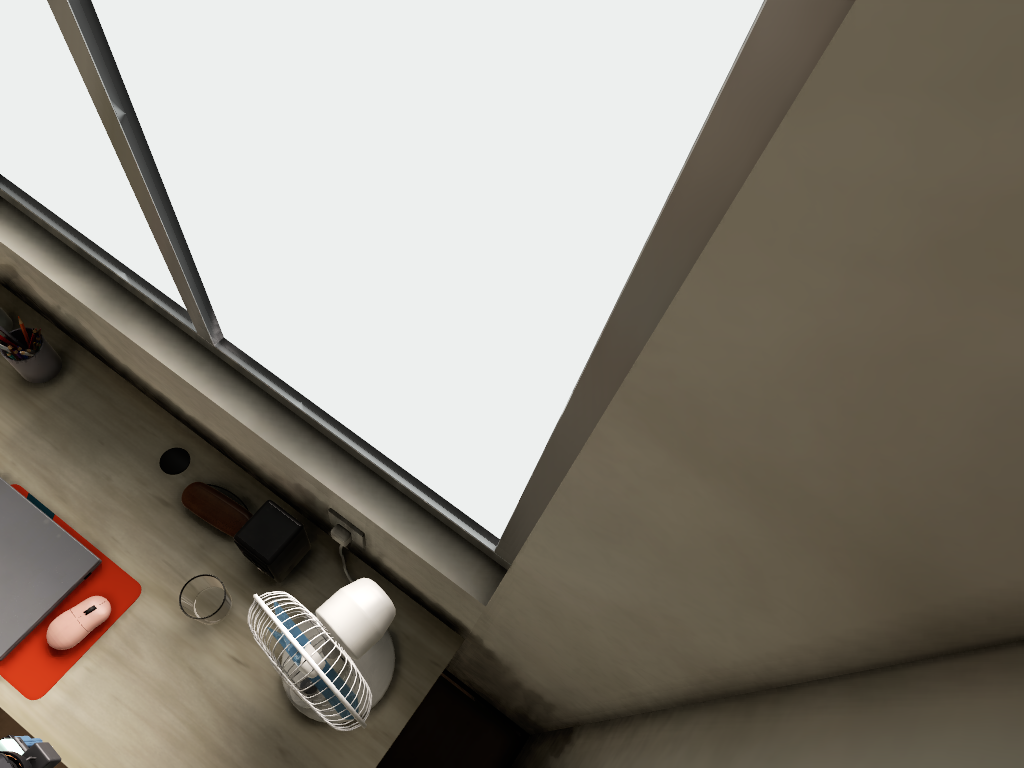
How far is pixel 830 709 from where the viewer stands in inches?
23.56

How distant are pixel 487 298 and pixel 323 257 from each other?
25.0cm

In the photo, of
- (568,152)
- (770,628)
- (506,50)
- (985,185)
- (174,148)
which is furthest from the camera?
(174,148)

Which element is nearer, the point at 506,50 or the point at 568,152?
the point at 506,50

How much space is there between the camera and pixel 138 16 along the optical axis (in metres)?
0.70

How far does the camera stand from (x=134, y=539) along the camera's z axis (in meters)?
1.44

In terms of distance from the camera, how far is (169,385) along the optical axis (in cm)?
142.7

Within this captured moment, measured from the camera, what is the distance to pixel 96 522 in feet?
4.73

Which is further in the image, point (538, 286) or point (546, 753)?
point (546, 753)

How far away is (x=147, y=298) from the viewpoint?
1334mm

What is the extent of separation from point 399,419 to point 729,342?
2.443ft

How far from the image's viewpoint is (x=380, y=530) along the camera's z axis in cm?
125.7

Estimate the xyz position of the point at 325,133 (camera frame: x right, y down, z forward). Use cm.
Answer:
(-16.8, -22.6, 65.9)

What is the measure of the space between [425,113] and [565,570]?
52.2 centimetres

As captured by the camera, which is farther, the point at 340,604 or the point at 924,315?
the point at 340,604

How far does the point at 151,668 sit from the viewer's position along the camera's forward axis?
134.2 cm

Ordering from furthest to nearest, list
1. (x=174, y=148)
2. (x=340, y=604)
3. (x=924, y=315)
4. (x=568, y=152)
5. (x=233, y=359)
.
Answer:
(x=233, y=359), (x=340, y=604), (x=174, y=148), (x=568, y=152), (x=924, y=315)

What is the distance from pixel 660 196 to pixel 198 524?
4.241 ft

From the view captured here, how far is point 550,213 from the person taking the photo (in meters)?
0.56

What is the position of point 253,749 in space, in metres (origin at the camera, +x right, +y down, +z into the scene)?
(-0.462, 0.653, 1.306)

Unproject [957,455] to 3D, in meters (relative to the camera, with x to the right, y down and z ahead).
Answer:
(0.222, 0.036, 0.365)

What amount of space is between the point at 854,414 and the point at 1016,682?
19.5cm

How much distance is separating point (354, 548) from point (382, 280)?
0.88 m
